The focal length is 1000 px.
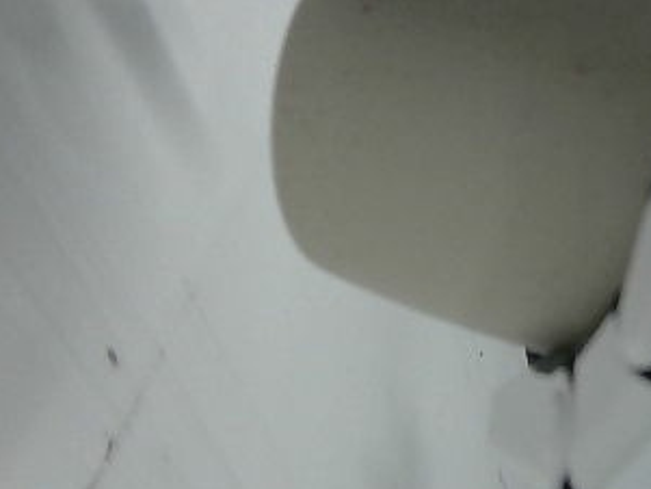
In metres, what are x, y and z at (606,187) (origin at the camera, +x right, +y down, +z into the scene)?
(0.037, -0.008, 0.130)

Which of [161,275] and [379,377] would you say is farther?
[379,377]

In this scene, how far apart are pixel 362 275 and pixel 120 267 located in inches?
6.83

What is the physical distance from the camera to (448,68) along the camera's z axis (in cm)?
13.8

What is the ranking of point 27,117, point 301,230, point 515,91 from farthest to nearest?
point 27,117
point 301,230
point 515,91

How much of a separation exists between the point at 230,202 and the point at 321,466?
16.6 centimetres

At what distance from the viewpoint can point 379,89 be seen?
0.144m

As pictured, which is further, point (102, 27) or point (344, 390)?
point (344, 390)

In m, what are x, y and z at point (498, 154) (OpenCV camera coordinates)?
(0.024, -0.012, 0.136)

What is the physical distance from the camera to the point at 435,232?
0.145m

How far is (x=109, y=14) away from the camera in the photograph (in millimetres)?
301

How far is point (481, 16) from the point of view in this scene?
13.6 centimetres

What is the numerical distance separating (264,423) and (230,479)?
0.032m

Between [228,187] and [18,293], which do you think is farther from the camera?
[228,187]

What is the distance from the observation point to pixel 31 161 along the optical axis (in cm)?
27.7

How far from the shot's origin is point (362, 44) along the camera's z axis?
146 millimetres

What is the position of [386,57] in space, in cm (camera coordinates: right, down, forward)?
(0.9, -2.7, 14.3)

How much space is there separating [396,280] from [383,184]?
0.018 meters

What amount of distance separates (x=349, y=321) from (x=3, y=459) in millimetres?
251

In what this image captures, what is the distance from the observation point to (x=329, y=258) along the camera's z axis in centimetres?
16.3

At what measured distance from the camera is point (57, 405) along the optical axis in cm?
30.0

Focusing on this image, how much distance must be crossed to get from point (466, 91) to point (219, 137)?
0.241 meters

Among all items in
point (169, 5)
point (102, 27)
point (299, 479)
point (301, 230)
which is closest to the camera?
point (301, 230)
